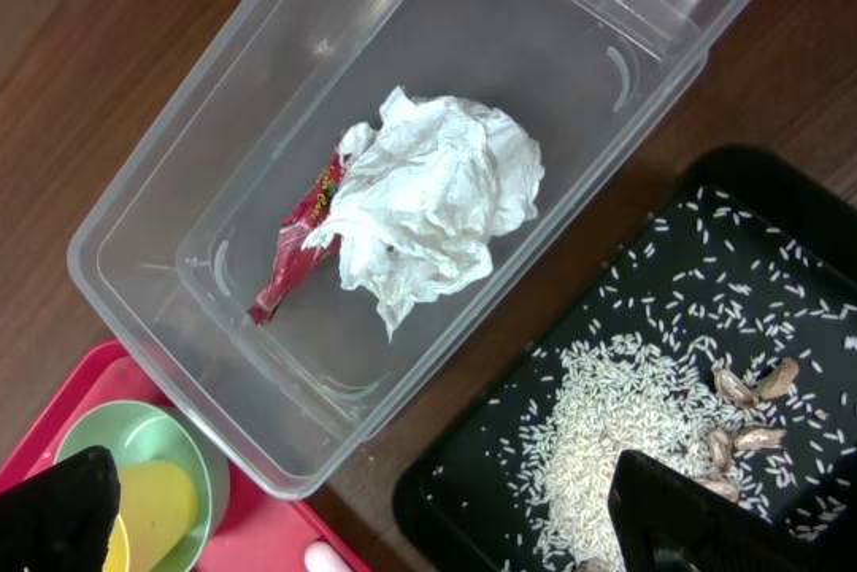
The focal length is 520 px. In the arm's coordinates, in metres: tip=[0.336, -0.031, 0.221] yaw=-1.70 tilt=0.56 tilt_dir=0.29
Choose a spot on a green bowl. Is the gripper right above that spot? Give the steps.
Green bowl: at (126, 426)
Going straight down, the gripper lands at: (456, 370)
Error right in the image ≈ -0.215 m
Error up in the image ≈ -0.041 m
Image right, in the arm's axes = (cos(yaw), sin(yaw)) = (cos(-1.70), sin(-1.70)) = (-0.129, -0.992)
Image up, in the arm's axes = (-sin(yaw), cos(yaw)) = (0.992, -0.129)
Move = error right × image right + error up × image up = -0.215 × (-0.129, -0.992) + (-0.041) × (0.992, -0.129) = (-0.013, 0.219) m
Target = tip + move = (0.336, -0.031) + (-0.013, 0.219) = (0.323, 0.188) m
Length of the move = √((-0.013)² + 0.219²) = 0.219 m
Lined up (within 0.02 m)? 0.219 ≥ 0.02, so no
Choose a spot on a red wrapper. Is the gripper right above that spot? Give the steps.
Red wrapper: at (295, 261)
Going straight down, the gripper lands at: (456, 370)
Error right in the image ≈ -0.099 m
Error up in the image ≈ 0.068 m
Image right, in the arm's axes = (cos(yaw), sin(yaw)) = (cos(-1.70), sin(-1.70)) = (-0.129, -0.992)
Image up, in the arm's axes = (-sin(yaw), cos(yaw)) = (0.992, -0.129)
Move = error right × image right + error up × image up = -0.099 × (-0.129, -0.992) + 0.068 × (0.992, -0.129) = (0.080, 0.089) m
Target = tip + move = (0.336, -0.031) + (0.080, 0.089) = (0.416, 0.058) m
Length of the move = √(0.080² + 0.089²) = 0.120 m
Lined up (within 0.02 m)? 0.120 ≥ 0.02, so no
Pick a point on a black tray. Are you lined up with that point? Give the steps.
Black tray: at (461, 518)
Going straight down, the gripper lands at: (456, 370)
Error right in the image ≈ 0.003 m
Error up in the image ≈ -0.089 m
Image right, in the arm's axes = (cos(yaw), sin(yaw)) = (cos(-1.70), sin(-1.70)) = (-0.129, -0.992)
Image up, in the arm's axes = (-sin(yaw), cos(yaw)) = (0.992, -0.129)
Move = error right × image right + error up × image up = 0.003 × (-0.129, -0.992) + (-0.089) × (0.992, -0.129) = (-0.089, 0.009) m
Target = tip + move = (0.336, -0.031) + (-0.089, 0.009) = (0.247, -0.022) m
Length of the move = √((-0.089)² + 0.009²) = 0.089 m
Lined up (within 0.02 m)? 0.089 ≥ 0.02, so no
